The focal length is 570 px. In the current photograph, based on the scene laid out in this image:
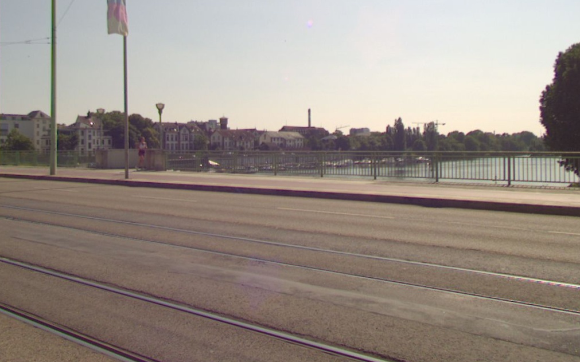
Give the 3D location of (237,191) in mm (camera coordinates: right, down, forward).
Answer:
(-1781, 335, 19220)

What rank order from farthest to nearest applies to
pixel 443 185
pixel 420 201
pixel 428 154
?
pixel 428 154
pixel 443 185
pixel 420 201

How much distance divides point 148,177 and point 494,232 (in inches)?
743

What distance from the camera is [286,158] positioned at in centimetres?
2456

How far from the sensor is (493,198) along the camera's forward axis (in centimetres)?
1499

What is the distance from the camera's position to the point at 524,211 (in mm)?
13732

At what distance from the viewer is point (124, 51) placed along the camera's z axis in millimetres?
23609

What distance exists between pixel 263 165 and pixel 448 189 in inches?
376

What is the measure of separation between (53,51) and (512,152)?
21255 millimetres

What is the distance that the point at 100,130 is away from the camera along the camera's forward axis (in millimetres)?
32741

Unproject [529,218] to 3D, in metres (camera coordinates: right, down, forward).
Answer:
(5.06, 0.75, 12.63)

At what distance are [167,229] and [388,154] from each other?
1333 centimetres

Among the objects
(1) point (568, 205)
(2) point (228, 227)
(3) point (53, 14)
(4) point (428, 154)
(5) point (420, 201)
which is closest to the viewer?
(2) point (228, 227)

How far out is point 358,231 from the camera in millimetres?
10254

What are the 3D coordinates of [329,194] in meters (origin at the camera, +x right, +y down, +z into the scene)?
(1.12, 0.38, 16.99)

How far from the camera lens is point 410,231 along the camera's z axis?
10.3m

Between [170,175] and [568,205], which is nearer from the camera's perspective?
[568,205]

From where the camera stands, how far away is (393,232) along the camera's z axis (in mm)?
9912

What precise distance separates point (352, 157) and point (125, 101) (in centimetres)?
976

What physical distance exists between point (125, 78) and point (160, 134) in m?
6.13

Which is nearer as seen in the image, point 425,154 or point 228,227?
point 228,227

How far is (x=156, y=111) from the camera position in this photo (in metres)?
29.3

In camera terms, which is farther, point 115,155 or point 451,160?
point 115,155
